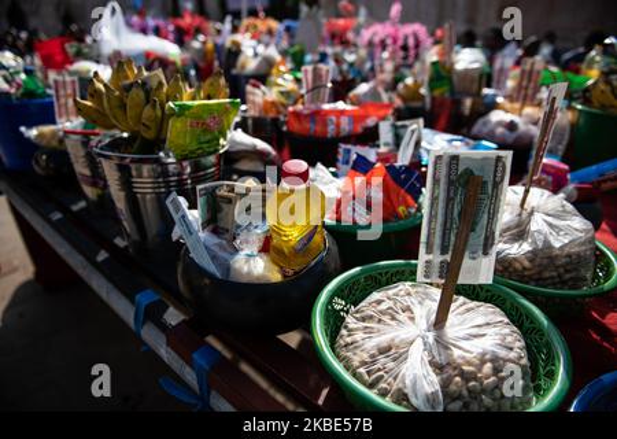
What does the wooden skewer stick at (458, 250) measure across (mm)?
13
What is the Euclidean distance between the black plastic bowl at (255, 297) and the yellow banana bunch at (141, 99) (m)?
0.386
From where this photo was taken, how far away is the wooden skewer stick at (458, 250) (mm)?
623
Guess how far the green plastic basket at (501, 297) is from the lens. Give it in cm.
73.6
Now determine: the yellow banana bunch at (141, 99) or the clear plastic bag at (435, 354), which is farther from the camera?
yellow banana bunch
